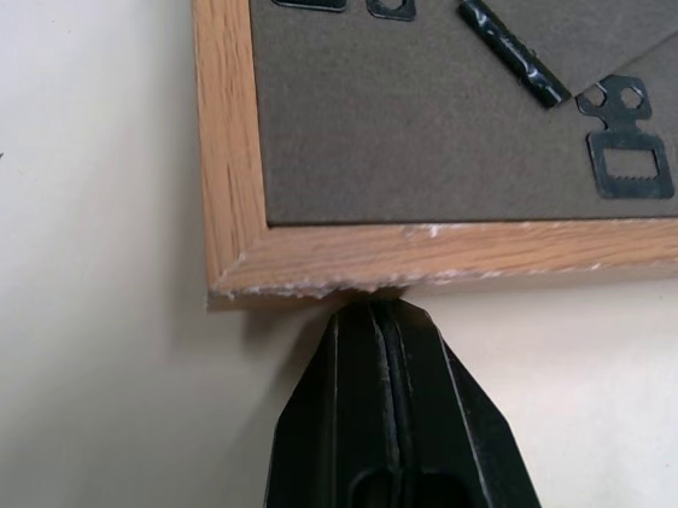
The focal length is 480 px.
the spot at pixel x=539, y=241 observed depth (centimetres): 8.1
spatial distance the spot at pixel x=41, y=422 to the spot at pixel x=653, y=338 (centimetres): 13.3
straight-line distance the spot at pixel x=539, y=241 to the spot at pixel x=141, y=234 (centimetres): 7.8
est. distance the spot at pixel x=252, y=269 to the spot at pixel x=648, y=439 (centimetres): 9.6
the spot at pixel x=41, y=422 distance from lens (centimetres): 8.6
